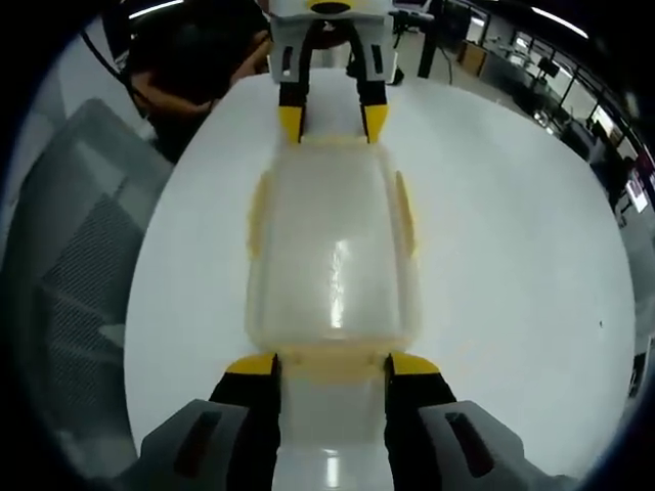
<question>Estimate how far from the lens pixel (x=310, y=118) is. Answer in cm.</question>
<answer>22.0 cm</answer>
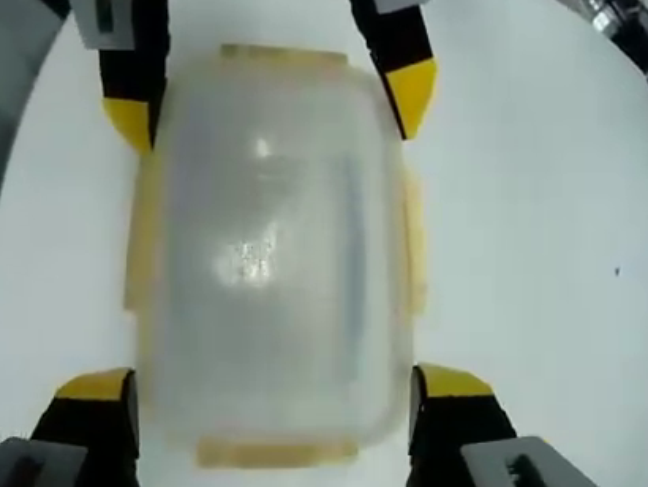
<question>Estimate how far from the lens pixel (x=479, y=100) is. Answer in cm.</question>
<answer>26.0 cm</answer>
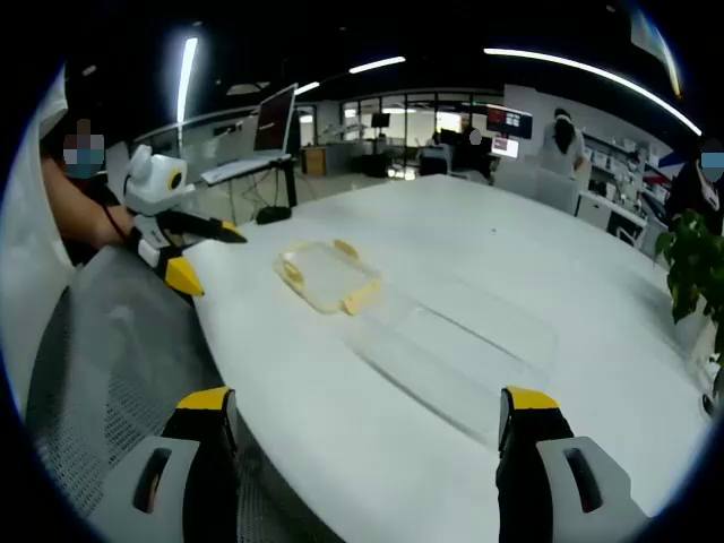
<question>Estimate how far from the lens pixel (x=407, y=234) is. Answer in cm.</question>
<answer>48.2 cm</answer>
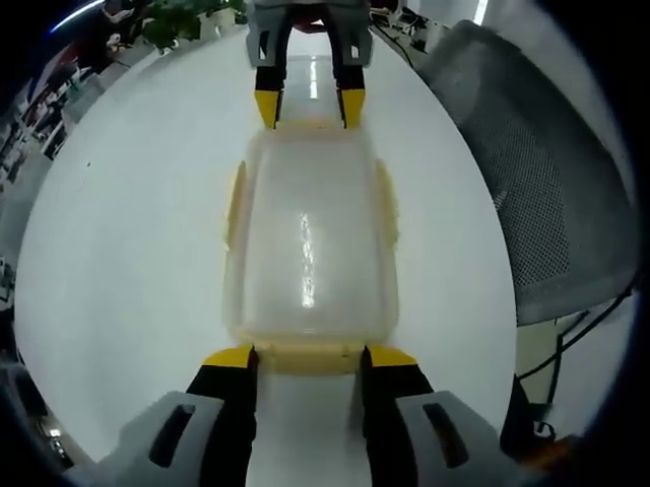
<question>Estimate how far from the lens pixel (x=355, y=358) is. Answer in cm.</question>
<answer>11.1 cm</answer>
